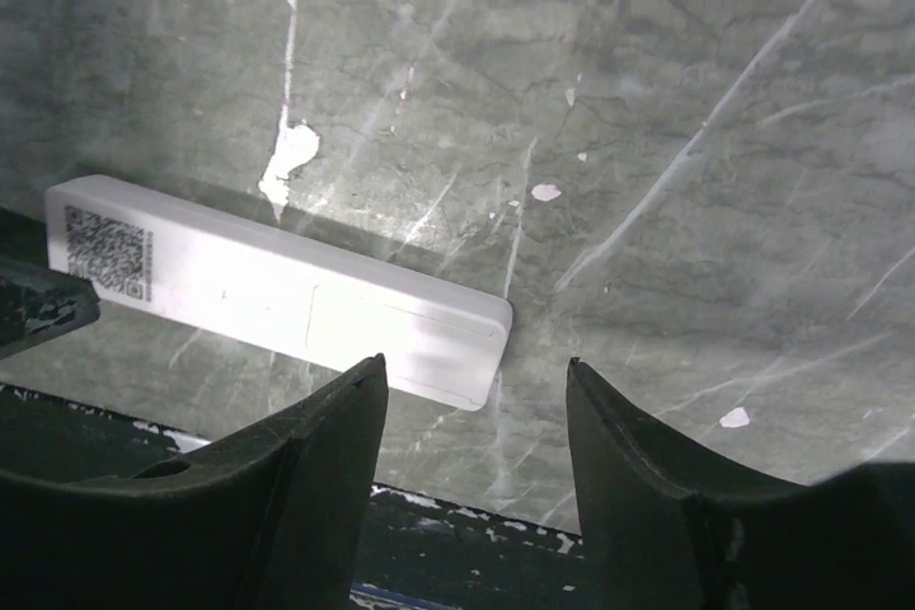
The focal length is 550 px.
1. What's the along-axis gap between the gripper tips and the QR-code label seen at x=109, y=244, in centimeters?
~4.2 cm
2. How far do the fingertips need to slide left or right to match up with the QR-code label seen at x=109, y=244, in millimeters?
115 mm to the left
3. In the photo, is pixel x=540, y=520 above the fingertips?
no
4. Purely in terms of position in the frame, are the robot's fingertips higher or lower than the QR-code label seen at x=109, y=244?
lower
